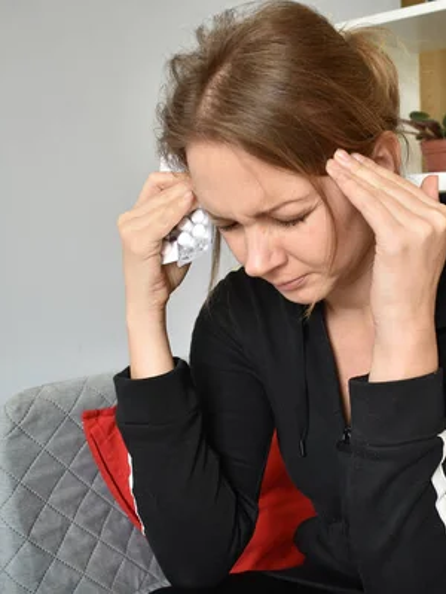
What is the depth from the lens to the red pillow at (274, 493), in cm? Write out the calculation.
Opposite edges: (101, 477), (314, 512)
Physical span parallel to the image plane ~ 36.6 cm
Apparent span = sqrt((314 - 101)**2 + (512 - 477)**2) = 216 px
Focal length ~ 890 px
Distance from the camera = focal length * physical span / apparent span = 890 * 36.6 / 216 = 150.8 cm
